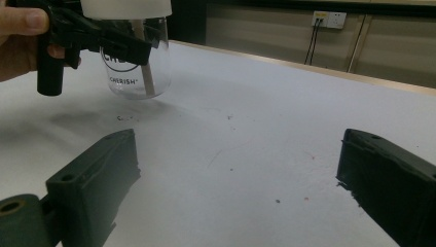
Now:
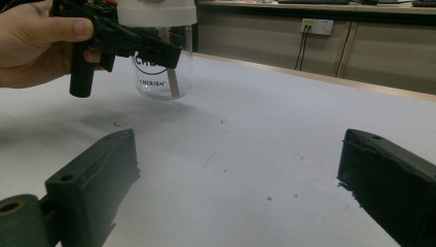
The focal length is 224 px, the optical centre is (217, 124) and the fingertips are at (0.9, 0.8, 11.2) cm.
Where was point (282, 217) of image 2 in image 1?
[291, 221]
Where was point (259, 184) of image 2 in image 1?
[267, 185]
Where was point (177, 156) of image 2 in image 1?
[180, 154]
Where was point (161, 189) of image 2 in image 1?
[164, 189]
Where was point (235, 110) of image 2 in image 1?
[243, 106]
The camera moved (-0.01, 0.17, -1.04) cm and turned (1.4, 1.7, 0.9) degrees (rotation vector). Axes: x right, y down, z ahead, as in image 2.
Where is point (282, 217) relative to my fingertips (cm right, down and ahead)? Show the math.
Match in image 1: (291, 221)
Lens distortion: small
With the camera's turn undone = (291, 221) rotated by (-1.4, -1.7, -0.9) degrees = (286, 225)
Parallax in y = 225 − 217 = 8 px, too small to triangulate
Depth ≈ 16.1 cm
Right of the camera = (x − centre x) × depth / focal length = (282 − 217) × 16.1 / 224 = 4.7 cm
Down from the camera = (y − centre y) × depth / focal length = (217 − 124) × 16.1 / 224 = 6.7 cm
Offset = (right, down, depth) − fingertips = (4.7, 6.7, 16.1) − (0.9, 0.8, 11.2) = (3.8, 5.9, 4.9) cm
Between the fingers? no
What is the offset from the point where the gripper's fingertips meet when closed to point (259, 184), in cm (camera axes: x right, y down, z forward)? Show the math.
Match in image 1: (267, 185)
Lens distortion: small
With the camera's turn undone = (267, 185) rotated by (-1.4, -1.7, -0.9) degrees = (261, 190)
Parallax in y = 190 − 184 = 6 px, too small to triangulate
Depth ≈ 18.8 cm
Right of the camera = (x − centre x) × depth / focal length = (259 − 217) × 18.8 / 224 = 3.5 cm
Down from the camera = (y − centre y) × depth / focal length = (184 − 124) × 18.8 / 224 = 5.0 cm
Offset = (right, down, depth) − fingertips = (3.5, 5.0, 18.8) − (0.9, 0.8, 11.2) = (2.6, 4.2, 7.6) cm
Between the fingers? no
